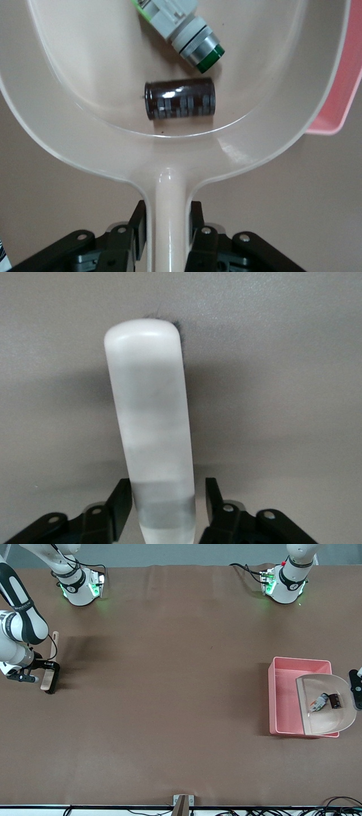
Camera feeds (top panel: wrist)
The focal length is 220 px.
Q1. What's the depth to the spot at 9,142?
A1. Somewhere near 36.7 cm.

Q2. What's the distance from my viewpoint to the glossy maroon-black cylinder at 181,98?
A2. About 16.8 cm.

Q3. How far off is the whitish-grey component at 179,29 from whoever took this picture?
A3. Depth: 15.8 cm.

